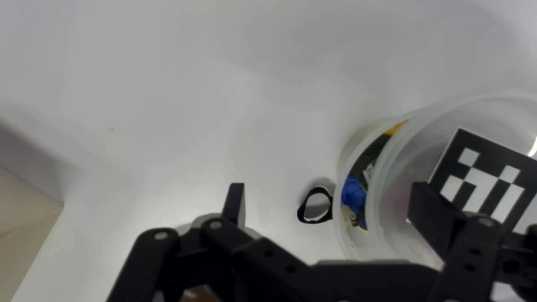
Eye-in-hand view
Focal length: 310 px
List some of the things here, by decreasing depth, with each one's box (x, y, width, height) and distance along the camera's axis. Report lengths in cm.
black ring: [297, 186, 36, 38]; 25.2 cm
cardboard box: [0, 168, 63, 134]; 23.2 cm

